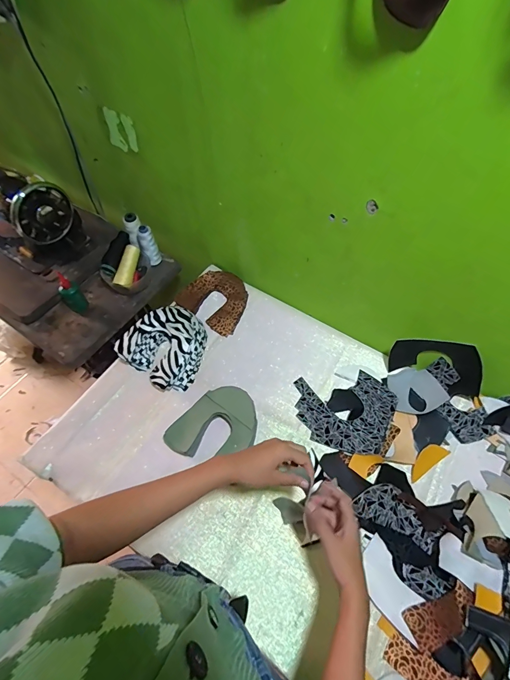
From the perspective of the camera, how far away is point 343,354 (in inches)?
30.91

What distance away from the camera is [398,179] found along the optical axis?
0.491m

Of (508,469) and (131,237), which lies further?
(131,237)

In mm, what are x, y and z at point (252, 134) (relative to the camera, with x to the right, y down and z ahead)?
(-4, -344, 565)

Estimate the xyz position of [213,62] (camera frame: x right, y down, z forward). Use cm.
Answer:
(-6.2, -41.8, 50.9)

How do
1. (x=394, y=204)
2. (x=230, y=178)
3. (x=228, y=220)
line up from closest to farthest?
(x=394, y=204)
(x=230, y=178)
(x=228, y=220)

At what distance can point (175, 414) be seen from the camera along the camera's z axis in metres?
0.700

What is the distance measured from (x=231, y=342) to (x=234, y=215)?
290mm

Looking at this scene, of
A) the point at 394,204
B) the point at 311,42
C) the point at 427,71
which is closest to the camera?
the point at 427,71

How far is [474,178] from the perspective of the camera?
438 mm

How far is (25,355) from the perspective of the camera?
154.8 centimetres

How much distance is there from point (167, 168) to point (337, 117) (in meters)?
0.452

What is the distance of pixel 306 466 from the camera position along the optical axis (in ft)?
1.616

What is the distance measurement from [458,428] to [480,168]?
0.491 metres

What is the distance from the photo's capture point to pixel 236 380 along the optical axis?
0.741m

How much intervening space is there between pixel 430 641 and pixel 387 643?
2.67 inches

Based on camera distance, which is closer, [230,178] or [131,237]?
[230,178]

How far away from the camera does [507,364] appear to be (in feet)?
1.987

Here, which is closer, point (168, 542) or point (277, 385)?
point (168, 542)

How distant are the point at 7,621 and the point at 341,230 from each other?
62.4 cm

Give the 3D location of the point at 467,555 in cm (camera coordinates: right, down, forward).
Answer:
(31.8, 32.2, 50.5)

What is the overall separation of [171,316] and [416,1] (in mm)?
607

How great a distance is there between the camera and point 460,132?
1.334 ft
